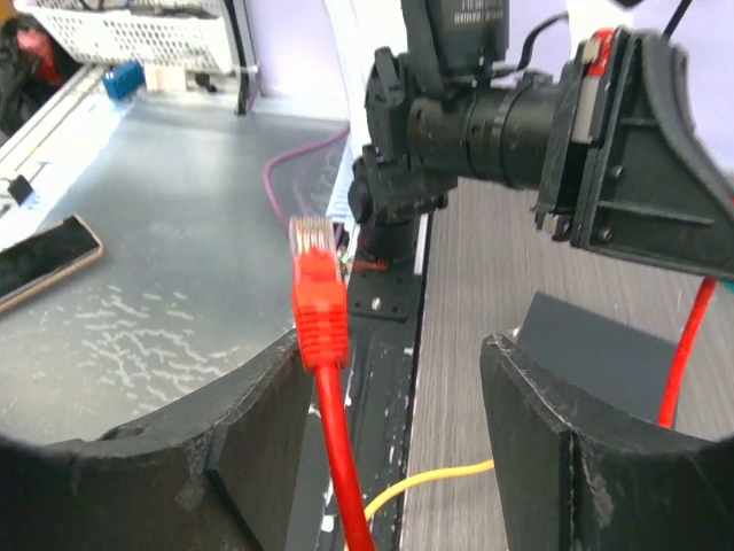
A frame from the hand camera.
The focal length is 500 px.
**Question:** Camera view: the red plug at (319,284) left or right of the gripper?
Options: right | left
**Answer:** left

